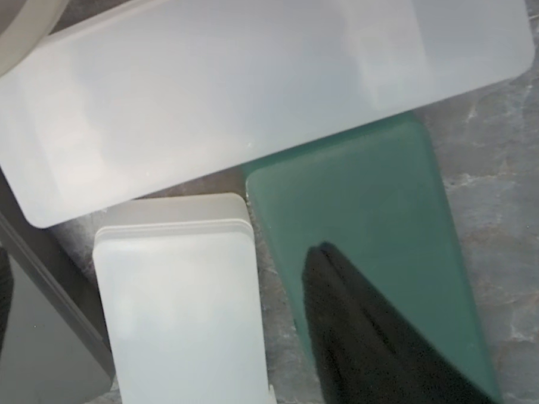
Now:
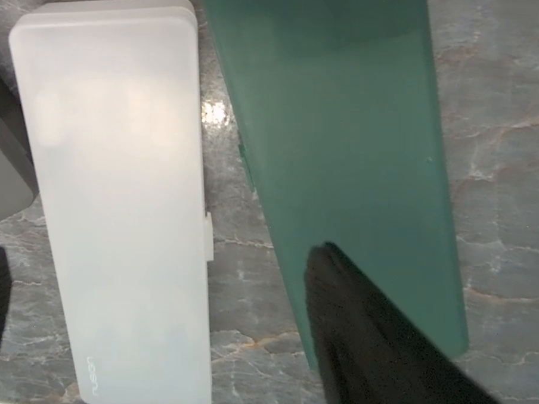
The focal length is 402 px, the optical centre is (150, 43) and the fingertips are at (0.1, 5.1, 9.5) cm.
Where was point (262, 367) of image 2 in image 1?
out of view
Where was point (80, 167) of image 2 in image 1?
[152, 353]
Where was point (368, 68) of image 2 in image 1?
[407, 270]
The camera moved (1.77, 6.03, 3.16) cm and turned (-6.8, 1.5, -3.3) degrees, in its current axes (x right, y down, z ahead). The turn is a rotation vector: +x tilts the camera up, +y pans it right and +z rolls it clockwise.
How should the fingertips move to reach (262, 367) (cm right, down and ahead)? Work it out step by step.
In image 1: out of view, so can't triangulate
Depth: about 22.4 cm
Right of the camera: about 6.2 cm
Down from the camera: about 16.9 cm
From the fingertips = (right, down, depth) - fingertips = (6.2, 16.9, 22.4) - (0.1, 5.1, 9.5) = (6.1, 11.8, 12.9) cm
Between the fingers? no
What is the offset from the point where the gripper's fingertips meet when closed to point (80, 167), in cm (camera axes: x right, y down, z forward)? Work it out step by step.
In image 1: (152, 353)
Lens distortion: small, but non-square pixels can throw off triangulation
Depth: about 15.8 cm
Right of the camera: about -2.8 cm
Down from the camera: about 4.5 cm
From the fingertips = (right, down, depth) - fingertips = (-2.8, 4.5, 15.8) - (0.1, 5.1, 9.5) = (-2.9, -0.6, 6.3) cm
Between the fingers? no
